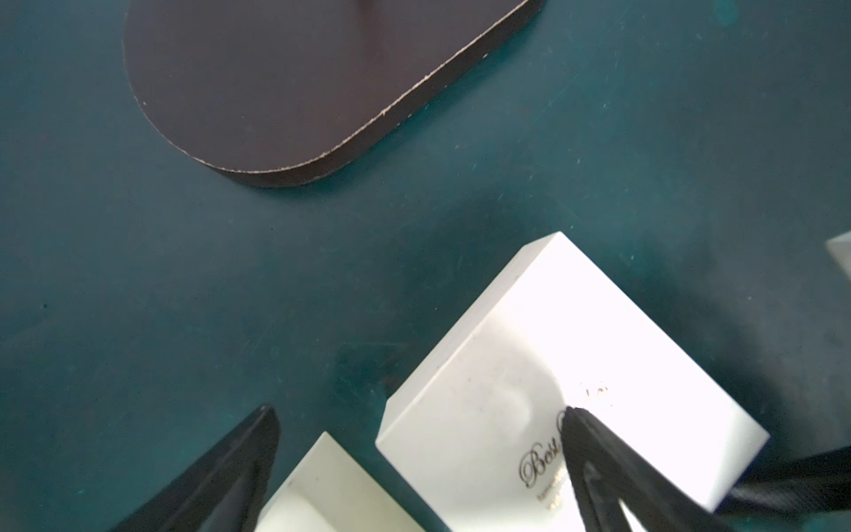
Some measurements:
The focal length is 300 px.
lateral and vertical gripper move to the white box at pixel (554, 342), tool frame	right by 4.3cm, then up by 2.1cm
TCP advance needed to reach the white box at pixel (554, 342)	1.3cm
